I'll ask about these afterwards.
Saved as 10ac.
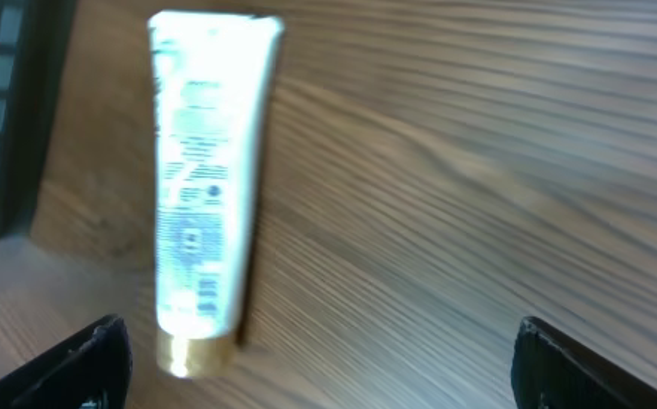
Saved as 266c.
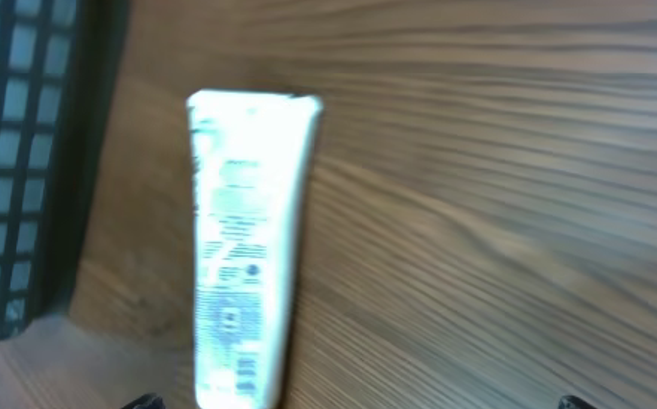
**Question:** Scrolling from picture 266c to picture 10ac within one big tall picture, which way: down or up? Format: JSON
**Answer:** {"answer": "down"}

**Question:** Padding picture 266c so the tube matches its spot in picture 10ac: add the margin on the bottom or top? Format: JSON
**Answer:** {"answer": "bottom"}

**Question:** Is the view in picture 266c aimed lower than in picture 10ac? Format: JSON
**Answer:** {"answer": "no"}

